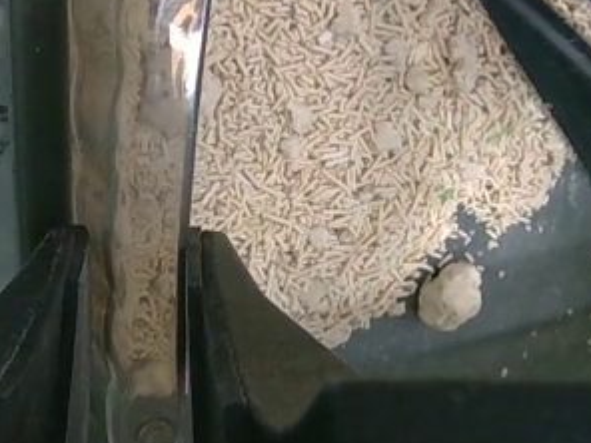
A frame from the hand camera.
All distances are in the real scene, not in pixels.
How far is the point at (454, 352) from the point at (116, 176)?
18.4 cm.
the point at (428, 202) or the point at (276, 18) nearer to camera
The point at (276, 18).
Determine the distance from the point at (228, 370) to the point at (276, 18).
14.8 cm.
